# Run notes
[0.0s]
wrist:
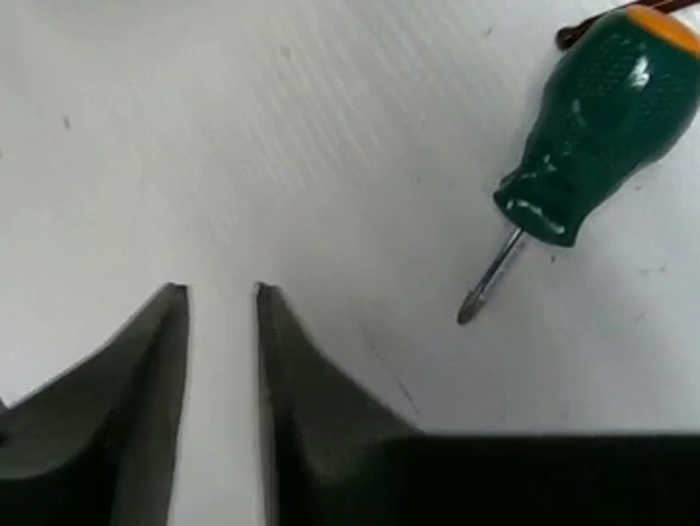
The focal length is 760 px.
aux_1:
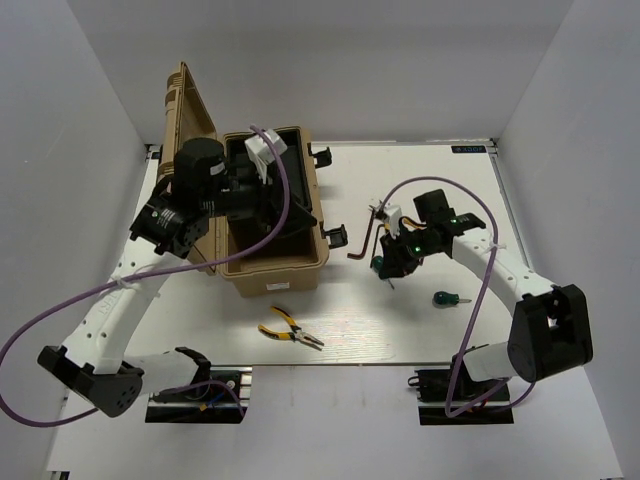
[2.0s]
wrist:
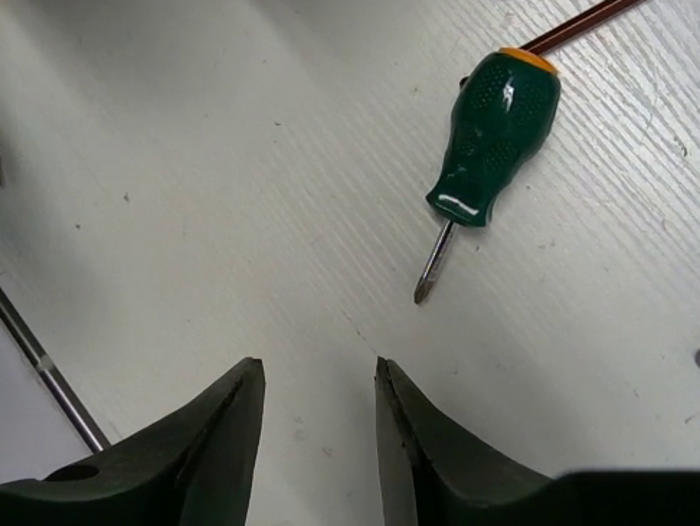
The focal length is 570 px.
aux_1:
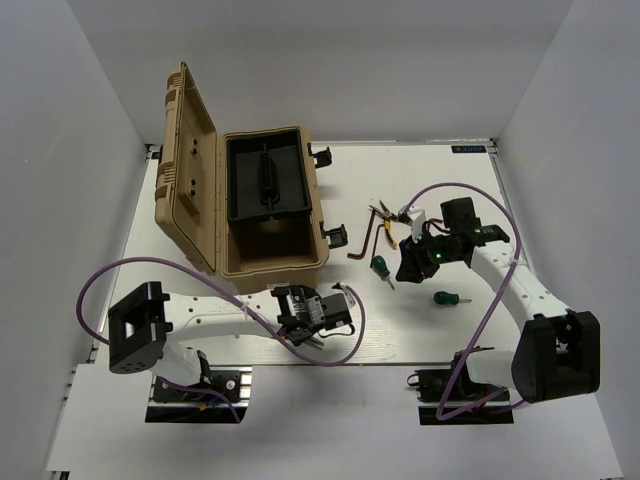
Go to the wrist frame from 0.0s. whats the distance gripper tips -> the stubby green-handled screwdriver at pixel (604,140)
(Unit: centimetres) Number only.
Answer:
10.3
